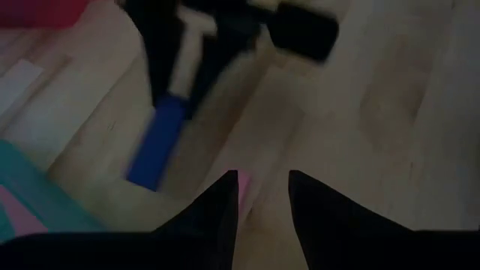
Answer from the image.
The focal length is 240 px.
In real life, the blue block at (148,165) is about 72 mm long.
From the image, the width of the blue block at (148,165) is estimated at 22 mm.
